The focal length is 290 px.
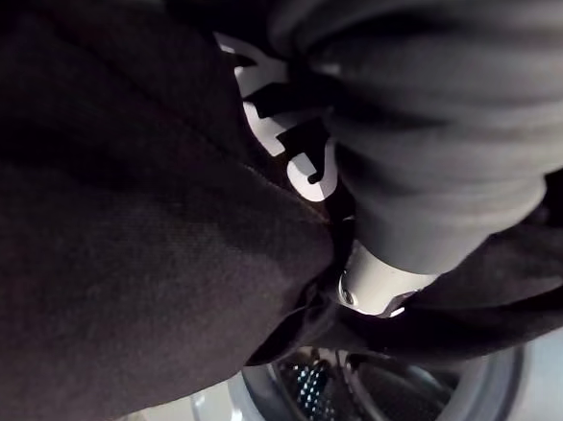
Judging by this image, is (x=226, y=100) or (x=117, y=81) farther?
(x=226, y=100)

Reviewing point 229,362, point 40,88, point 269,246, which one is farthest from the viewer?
point 229,362

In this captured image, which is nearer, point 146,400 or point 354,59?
point 354,59

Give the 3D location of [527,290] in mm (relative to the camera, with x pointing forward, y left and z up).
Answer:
(113, -99, -32)

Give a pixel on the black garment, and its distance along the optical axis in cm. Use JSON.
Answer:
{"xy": [136, 266], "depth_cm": 5.1}

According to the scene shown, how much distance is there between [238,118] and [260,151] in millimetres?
11

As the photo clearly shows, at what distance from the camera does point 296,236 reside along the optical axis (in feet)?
0.25

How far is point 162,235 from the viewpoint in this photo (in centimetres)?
5.3

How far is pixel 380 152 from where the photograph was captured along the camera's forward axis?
0.06 metres

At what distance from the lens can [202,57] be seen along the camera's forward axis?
0.208 ft

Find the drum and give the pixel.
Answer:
[358, 401]

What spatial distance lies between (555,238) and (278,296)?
11.2cm

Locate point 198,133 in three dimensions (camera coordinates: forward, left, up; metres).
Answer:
(0.062, 0.018, 0.016)

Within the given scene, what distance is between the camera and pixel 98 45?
48mm

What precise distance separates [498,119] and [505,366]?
24.6cm

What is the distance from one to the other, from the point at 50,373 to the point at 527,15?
95 mm

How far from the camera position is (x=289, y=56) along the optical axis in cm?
7.0

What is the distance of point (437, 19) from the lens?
0.05 meters

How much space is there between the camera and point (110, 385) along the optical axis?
6.1cm
